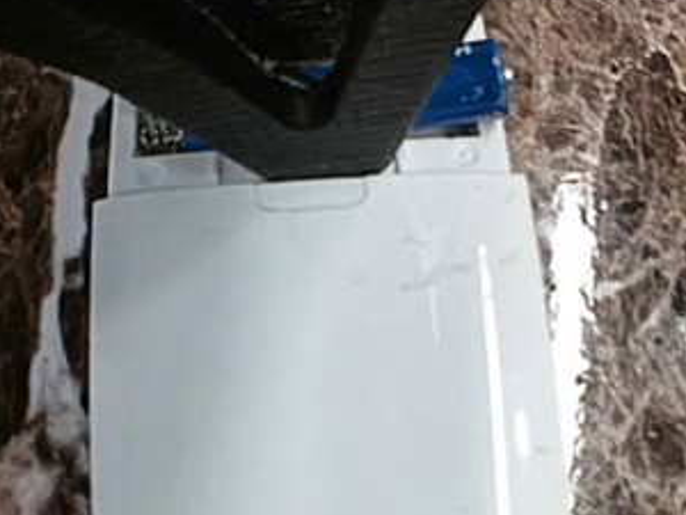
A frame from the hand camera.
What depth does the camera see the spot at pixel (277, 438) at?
8.5 centimetres
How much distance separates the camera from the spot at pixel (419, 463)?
8.4 centimetres
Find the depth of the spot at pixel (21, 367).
10.4 centimetres
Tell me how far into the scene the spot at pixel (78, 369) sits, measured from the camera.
10.4 centimetres
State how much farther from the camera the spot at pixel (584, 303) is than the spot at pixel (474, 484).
2.5 centimetres
